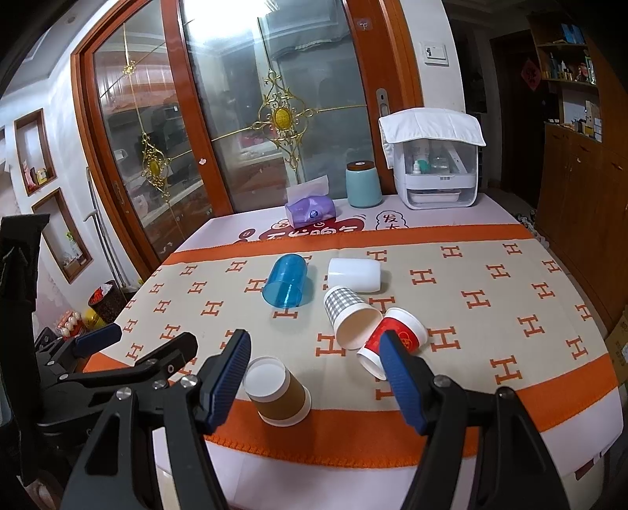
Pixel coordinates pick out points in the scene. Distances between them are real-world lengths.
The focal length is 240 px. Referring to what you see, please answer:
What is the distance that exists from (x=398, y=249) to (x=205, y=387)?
506 millimetres

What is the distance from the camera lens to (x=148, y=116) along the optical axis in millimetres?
793

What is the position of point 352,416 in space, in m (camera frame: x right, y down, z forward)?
(0.047, 0.180, 0.254)

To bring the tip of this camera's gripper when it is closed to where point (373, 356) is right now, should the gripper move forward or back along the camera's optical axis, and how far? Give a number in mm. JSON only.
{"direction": "forward", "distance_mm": 136}

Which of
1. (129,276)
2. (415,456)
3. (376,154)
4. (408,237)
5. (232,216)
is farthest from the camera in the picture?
(129,276)

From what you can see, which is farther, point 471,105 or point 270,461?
point 471,105

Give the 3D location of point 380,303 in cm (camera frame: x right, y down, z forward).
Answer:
(11.2, 5.8, 39.8)

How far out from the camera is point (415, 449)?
199mm

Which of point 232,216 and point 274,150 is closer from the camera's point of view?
point 274,150

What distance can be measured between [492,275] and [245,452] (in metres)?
0.515

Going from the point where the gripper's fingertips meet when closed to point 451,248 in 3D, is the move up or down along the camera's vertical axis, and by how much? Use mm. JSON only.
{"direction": "up", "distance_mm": 85}

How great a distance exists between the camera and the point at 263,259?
593 millimetres

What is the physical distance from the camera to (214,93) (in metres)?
0.661

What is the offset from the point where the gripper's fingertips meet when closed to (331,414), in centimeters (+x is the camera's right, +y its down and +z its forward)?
(1.9, 14.4, 13.2)

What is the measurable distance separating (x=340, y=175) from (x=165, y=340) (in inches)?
30.13

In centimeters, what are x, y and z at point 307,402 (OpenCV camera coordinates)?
(-0.9, 16.7, 27.1)

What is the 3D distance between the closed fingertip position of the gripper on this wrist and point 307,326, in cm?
26.8

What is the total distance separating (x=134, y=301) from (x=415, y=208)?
88.4 cm

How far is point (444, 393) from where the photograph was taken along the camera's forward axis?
2.68 inches

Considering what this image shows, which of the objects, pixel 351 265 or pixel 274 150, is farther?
pixel 274 150

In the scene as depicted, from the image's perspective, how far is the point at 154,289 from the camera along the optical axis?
59.1 centimetres

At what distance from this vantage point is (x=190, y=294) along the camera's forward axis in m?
0.535

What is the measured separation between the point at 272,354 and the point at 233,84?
88.2 cm

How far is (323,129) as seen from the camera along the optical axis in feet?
2.402

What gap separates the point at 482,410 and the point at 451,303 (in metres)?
0.345

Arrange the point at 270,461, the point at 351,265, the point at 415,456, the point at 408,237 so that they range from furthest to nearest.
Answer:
1. the point at 408,237
2. the point at 351,265
3. the point at 270,461
4. the point at 415,456

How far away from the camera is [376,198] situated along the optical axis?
0.716 m
